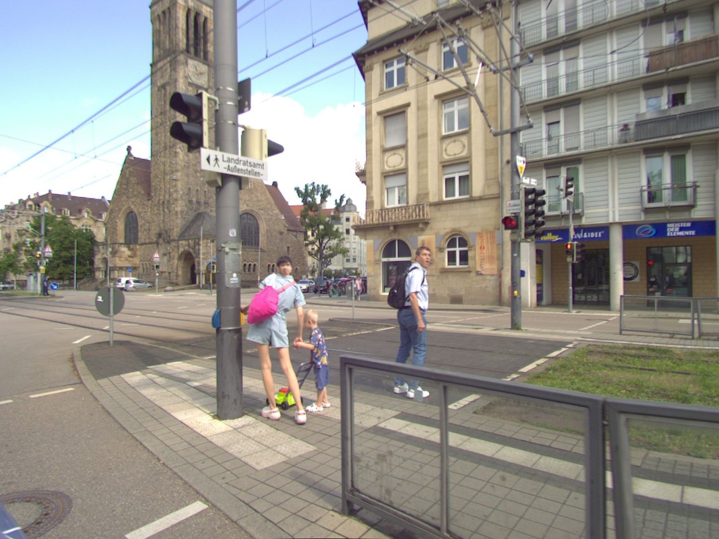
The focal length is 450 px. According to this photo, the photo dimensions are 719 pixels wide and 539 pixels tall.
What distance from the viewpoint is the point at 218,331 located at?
11865mm

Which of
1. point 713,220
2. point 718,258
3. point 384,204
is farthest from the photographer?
point 384,204

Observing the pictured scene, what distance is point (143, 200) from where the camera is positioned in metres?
65.9

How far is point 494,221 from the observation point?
23736 mm

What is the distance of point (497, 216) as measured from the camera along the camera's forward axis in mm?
23632

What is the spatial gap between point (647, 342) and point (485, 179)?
16.1 meters

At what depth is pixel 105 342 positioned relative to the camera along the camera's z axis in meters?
9.83

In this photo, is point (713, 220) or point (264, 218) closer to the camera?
point (713, 220)

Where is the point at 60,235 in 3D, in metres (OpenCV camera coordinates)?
(-49.55, -5.53, 71.23)

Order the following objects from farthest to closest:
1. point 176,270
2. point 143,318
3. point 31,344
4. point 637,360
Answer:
1. point 176,270
2. point 143,318
3. point 31,344
4. point 637,360

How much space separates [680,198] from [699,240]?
400cm

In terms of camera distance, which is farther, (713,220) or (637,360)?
(713,220)

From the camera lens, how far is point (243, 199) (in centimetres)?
7234

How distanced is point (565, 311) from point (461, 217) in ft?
23.1

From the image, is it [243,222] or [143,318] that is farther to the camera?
[243,222]

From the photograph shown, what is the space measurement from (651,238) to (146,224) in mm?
62750

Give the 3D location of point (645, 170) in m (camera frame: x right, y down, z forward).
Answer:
(12.39, -4.19, 20.31)

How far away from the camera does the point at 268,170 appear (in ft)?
15.7

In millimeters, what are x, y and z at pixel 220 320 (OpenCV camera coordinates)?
(-4720, 1683, 14907)

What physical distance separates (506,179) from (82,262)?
73.8 m

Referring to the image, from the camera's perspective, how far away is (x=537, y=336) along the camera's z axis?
10.9m

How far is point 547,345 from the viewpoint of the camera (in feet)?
30.3

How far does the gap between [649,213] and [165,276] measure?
58.0 m
